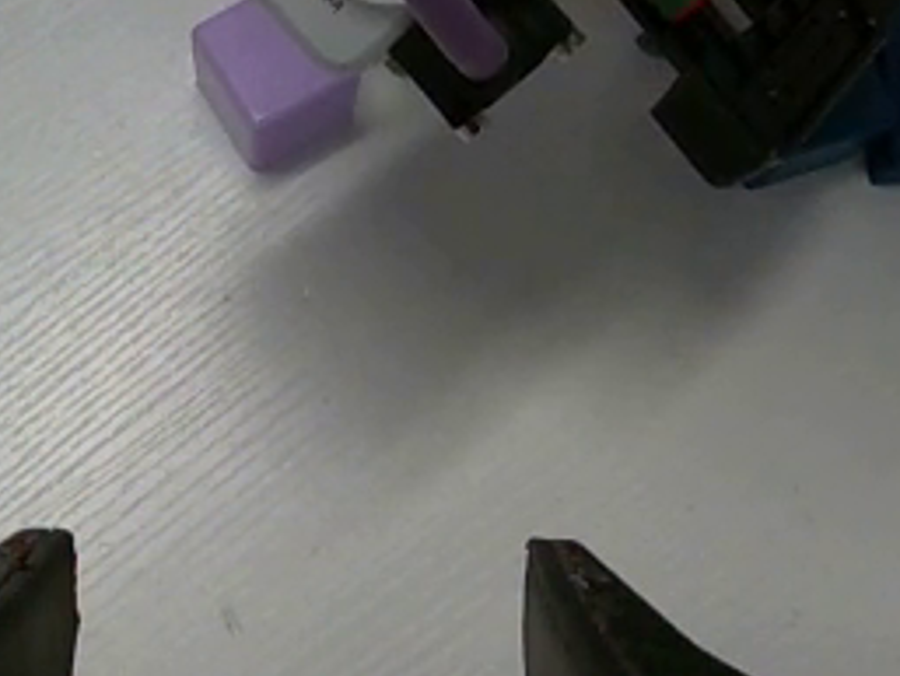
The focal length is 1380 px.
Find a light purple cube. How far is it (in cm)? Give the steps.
Location: (278, 103)
Endpoints: (234, 7), (318, 149)
Apparent span = sqrt((318 - 234)^2 + (149 - 7)^2) = 165 px
Physical span: about 4.0 cm
Depth = focal length * physical span / apparent span = 1380 * 4.0 / 165 = 33.5 cm
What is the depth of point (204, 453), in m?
0.333
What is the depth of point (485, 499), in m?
0.336
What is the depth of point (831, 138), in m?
0.326
